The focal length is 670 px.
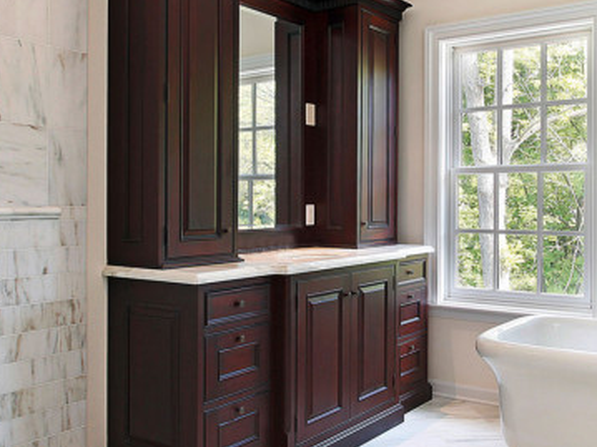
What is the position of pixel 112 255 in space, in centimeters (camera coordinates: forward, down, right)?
(278, 13, -78)

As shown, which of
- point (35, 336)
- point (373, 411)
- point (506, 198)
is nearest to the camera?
point (35, 336)

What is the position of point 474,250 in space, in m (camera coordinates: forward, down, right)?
(4.34, 0.17, 1.11)

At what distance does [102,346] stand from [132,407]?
0.28 meters

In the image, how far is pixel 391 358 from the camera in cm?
374

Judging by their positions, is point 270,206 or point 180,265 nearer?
point 180,265

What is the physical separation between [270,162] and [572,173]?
5.87 ft

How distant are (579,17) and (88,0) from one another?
8.82 ft

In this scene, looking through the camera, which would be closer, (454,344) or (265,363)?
(265,363)

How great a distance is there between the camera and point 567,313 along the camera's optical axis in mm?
3997

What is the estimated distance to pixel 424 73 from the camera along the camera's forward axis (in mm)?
4330

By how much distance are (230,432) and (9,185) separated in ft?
4.25

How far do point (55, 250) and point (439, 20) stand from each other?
9.40 feet

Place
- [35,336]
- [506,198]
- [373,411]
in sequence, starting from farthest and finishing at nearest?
[506,198] → [373,411] → [35,336]

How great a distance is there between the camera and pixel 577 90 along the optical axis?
3977 millimetres

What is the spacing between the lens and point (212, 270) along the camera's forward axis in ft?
8.68

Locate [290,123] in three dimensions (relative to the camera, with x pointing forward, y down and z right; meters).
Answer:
(3.81, -0.57, -0.05)

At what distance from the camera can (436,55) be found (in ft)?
14.1

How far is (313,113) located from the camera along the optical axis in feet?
13.0

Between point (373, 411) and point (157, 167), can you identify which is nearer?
point (157, 167)

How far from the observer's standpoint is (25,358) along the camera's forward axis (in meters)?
2.54

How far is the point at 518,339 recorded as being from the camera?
3.38 m

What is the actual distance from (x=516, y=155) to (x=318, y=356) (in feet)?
6.32
